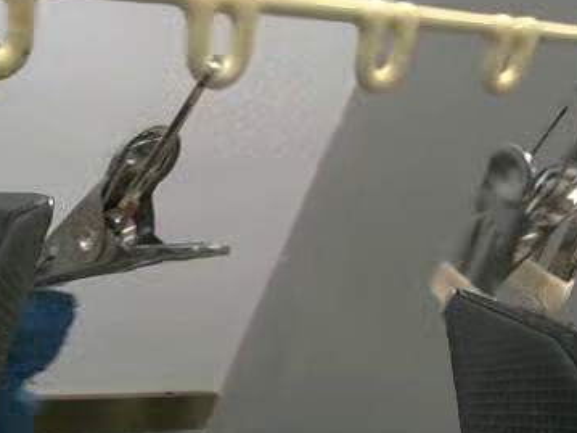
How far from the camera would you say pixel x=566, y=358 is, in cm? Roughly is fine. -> About 8 cm
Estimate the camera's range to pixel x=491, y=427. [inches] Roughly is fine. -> About 4 in
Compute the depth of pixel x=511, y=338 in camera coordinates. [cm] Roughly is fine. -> About 9 cm
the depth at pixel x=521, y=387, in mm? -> About 88 mm
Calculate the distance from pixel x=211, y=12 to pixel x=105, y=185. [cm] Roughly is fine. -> About 6 cm
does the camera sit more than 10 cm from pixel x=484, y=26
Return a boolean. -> True
